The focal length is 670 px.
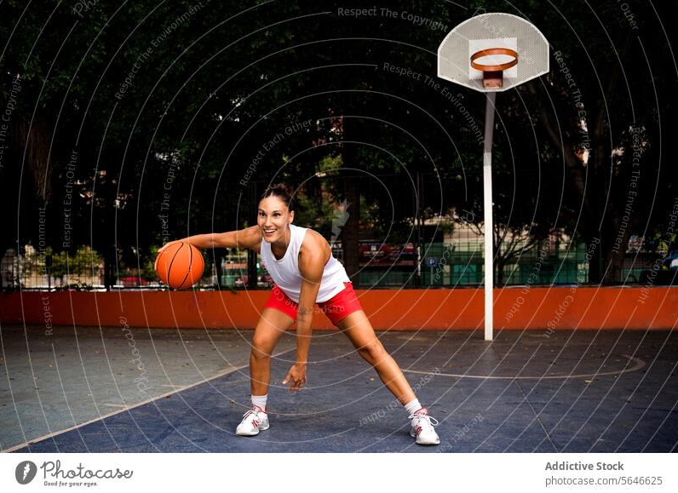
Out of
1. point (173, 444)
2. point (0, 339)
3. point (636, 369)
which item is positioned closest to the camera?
point (173, 444)

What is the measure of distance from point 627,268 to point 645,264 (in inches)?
15.9

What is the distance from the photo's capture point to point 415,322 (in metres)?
12.1

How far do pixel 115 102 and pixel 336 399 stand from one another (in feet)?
27.2

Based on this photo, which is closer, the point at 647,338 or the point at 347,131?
the point at 647,338

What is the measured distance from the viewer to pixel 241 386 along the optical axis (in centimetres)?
691

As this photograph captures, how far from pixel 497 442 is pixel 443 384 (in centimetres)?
227

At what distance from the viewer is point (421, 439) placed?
15.0ft

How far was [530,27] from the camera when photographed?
9619 mm

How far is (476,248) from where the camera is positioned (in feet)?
41.5

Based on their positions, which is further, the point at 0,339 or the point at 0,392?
the point at 0,339

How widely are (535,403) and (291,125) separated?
854 cm

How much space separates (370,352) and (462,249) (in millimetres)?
8075

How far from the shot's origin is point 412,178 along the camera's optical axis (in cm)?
1214

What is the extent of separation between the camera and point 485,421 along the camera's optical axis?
5253mm

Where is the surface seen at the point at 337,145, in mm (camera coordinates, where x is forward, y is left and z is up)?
(13790, 26, 2091)

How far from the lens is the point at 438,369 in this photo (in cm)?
793

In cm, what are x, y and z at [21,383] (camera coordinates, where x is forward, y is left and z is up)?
(719, 341, -148)

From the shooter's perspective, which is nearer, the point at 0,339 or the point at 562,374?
the point at 562,374

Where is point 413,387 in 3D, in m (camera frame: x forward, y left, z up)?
(6.73, -0.75, -1.42)

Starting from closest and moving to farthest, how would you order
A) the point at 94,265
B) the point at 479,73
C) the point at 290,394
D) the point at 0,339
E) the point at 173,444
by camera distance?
the point at 173,444
the point at 290,394
the point at 479,73
the point at 0,339
the point at 94,265

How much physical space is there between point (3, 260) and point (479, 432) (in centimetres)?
1247

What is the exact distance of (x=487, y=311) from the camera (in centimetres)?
1047
